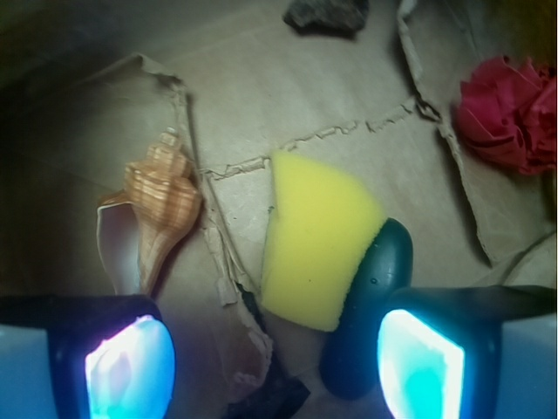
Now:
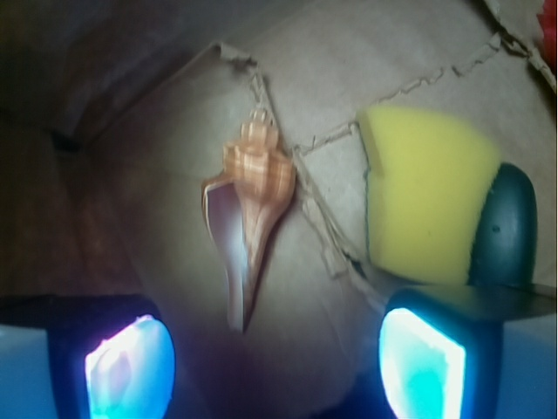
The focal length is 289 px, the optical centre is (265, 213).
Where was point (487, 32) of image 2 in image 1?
[405, 94]
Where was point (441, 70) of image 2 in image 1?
[355, 122]
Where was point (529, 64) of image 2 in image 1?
[437, 130]
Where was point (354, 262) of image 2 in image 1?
[246, 293]
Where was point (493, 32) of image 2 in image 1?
[409, 95]
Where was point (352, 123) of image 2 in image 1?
[266, 158]
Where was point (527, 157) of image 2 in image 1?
[418, 215]
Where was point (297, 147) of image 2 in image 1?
[210, 172]
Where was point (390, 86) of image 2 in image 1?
[307, 129]
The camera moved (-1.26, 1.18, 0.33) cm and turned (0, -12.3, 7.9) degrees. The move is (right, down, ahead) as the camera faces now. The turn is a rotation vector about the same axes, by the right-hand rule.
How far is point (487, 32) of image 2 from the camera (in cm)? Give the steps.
Match in image 1: (405, 94)
Lens distortion: too large to triangulate
Depth ≈ 11.2 cm
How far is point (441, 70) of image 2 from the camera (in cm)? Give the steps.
Match in image 1: (355, 122)
Lens distortion: too large to triangulate
Depth ≈ 11.5 cm
